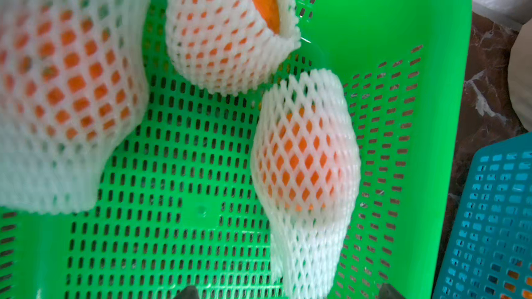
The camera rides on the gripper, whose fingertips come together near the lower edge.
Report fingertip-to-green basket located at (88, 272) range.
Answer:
0.151 m
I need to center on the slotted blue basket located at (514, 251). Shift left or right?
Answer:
right
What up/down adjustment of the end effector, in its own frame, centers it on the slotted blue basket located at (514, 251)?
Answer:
down by 0.046 m
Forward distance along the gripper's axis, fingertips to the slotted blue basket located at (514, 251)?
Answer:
0.070 m
